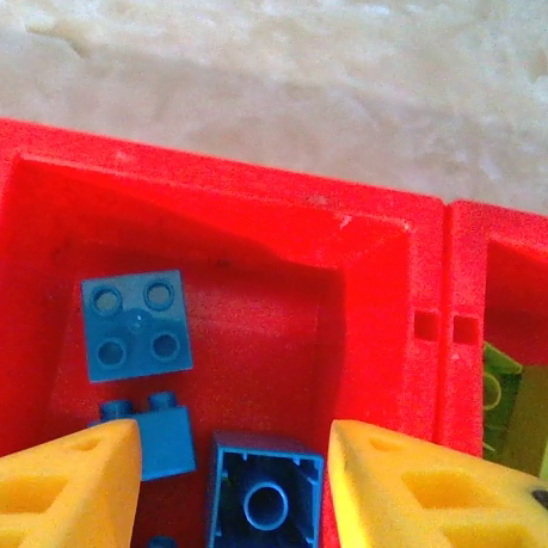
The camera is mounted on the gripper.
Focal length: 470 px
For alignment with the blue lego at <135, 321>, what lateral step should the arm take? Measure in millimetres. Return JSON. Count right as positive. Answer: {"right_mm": -30}
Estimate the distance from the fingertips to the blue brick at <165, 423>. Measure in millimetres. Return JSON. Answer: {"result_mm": 61}
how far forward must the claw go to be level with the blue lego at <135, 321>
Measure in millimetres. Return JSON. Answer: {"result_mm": 55}
